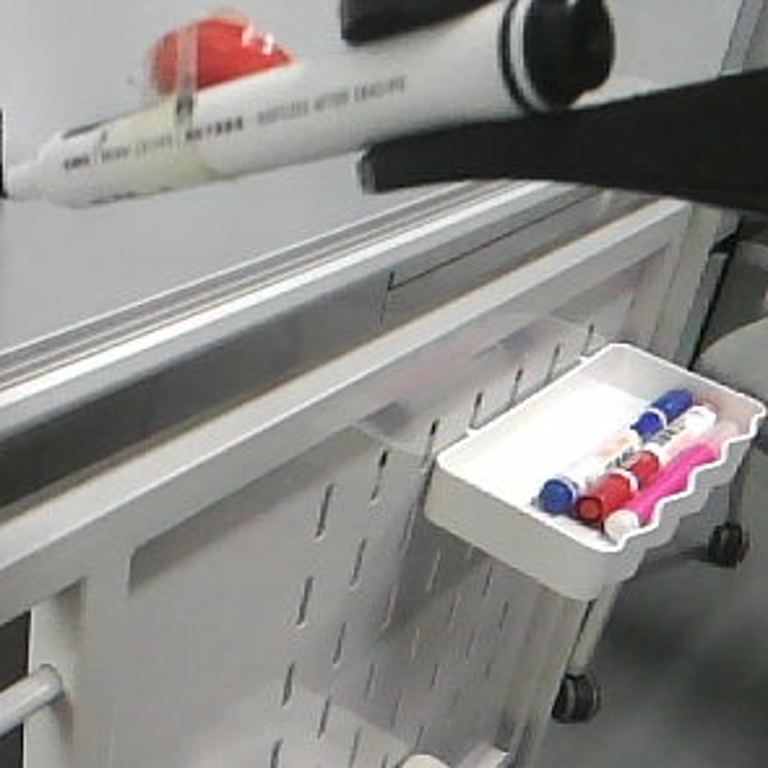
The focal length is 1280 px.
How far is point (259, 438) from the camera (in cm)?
39.3
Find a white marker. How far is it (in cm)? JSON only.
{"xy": [532, 53], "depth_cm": 17.2}
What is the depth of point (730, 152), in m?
0.175
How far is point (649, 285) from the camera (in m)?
0.693
